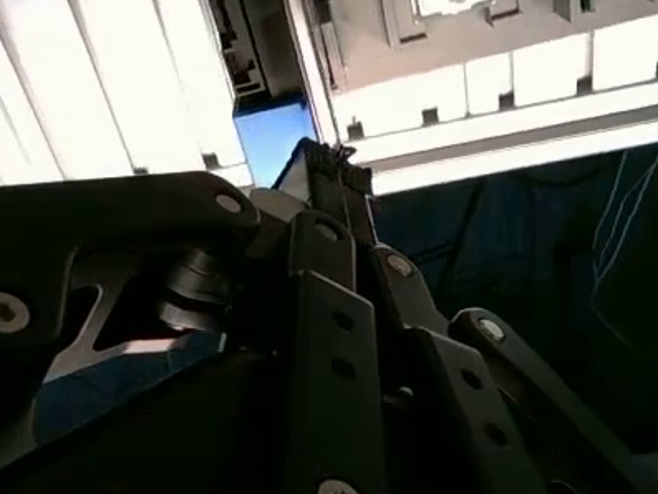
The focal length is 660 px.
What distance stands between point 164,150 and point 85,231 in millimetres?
271

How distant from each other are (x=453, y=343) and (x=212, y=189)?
0.157 ft

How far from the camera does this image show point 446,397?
0.298 ft

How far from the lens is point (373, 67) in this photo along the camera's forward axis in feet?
1.069

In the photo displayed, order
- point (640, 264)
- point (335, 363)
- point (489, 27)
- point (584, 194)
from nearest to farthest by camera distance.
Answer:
point (335, 363)
point (489, 27)
point (584, 194)
point (640, 264)

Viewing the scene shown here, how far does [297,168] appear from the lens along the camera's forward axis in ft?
0.501

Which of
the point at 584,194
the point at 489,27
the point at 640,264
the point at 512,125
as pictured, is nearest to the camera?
the point at 489,27

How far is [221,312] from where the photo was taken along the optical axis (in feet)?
0.365

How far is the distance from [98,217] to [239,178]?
274mm

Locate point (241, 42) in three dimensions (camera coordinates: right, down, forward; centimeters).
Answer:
(-2.3, -5.3, 16.7)

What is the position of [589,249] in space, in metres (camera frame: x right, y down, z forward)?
(0.540, 0.005, 1.401)

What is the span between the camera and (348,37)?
31.6 cm

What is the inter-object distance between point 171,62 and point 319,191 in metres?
0.209

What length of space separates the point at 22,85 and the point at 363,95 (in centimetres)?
17.5

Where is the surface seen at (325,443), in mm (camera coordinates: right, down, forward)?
(0, 21, 71)

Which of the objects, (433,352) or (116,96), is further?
(116,96)

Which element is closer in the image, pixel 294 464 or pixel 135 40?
pixel 294 464

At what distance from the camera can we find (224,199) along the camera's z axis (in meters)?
0.113

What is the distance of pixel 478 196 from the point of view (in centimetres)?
130.9

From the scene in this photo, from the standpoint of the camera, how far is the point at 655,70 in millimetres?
341

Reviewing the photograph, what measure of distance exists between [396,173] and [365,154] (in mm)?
20

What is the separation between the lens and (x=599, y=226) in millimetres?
1373

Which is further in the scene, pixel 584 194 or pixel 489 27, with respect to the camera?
pixel 584 194
